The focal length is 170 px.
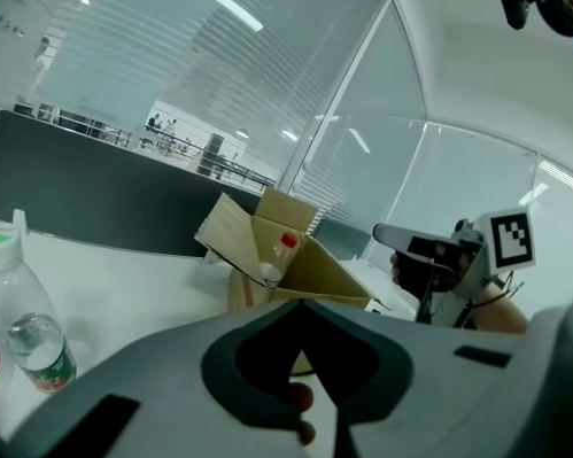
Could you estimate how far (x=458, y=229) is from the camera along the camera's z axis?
16.9cm

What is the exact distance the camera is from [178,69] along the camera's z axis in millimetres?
291

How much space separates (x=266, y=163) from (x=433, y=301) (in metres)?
0.576

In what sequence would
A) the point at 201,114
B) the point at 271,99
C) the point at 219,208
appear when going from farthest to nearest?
the point at 271,99
the point at 201,114
the point at 219,208

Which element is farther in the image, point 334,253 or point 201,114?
point 334,253

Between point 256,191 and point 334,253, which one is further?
point 334,253

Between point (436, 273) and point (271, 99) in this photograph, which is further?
point (271, 99)

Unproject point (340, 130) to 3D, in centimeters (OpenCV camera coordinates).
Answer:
(23.4, -43.3, 66.2)

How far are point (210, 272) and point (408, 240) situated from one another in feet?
1.642

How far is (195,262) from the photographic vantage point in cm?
50.0

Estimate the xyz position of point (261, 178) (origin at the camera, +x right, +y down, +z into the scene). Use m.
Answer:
(-0.090, -0.177, 0.589)

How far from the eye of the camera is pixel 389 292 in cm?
100.5

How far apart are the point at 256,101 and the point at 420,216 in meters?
1.616

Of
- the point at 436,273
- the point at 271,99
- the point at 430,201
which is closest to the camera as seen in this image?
the point at 436,273

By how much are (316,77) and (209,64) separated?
37.8cm

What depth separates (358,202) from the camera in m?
1.044

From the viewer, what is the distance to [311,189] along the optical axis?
72.6 cm

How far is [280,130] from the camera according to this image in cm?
53.7

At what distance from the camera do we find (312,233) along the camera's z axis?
0.846m

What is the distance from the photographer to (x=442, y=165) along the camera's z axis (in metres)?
1.198

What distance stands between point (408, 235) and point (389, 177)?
4.263 ft

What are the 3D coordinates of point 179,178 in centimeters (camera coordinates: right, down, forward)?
(-26.4, -11.9, 38.1)

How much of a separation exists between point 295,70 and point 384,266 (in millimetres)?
1652
